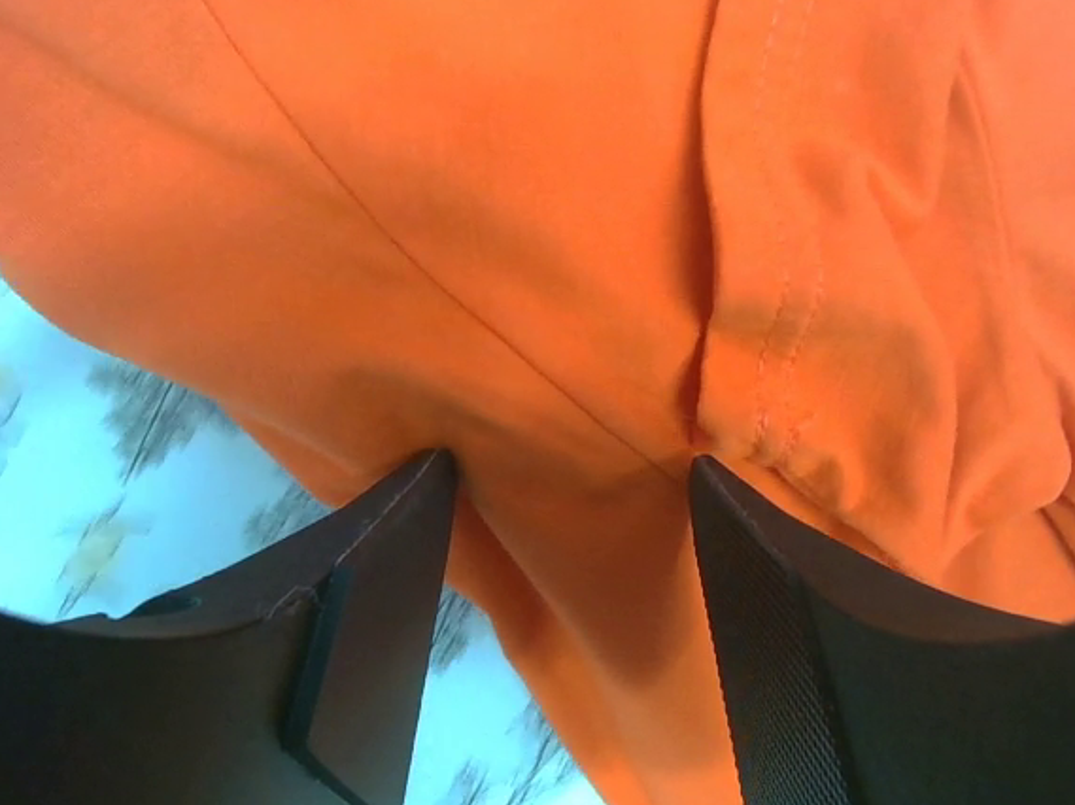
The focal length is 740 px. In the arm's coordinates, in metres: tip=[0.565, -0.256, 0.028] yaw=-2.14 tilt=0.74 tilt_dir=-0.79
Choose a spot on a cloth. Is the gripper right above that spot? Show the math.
Cloth: pixel (807, 201)
Going straight down, the gripper lands at: (565, 468)
Offset right in the image ≈ 0.049 m
Offset up in the image ≈ 0.054 m
Image right, in the arm's axes = (cos(yaw), sin(yaw)) = (cos(-2.14), sin(-2.14)) = (-0.539, -0.842)
Image up, in the arm's axes = (-sin(yaw), cos(yaw)) = (0.842, -0.539)
Move = offset right × image right + offset up × image up = 0.049 × (-0.539, -0.842) + 0.054 × (0.842, -0.539) = (0.019, -0.070) m
Target = tip + move = (0.565, -0.256) + (0.019, -0.070) = (0.584, -0.326) m
Length of the move = √(0.019² + (-0.070)²) = 0.073 m
Lined up (within 0.02 m)? 0.073 ≥ 0.02, so no
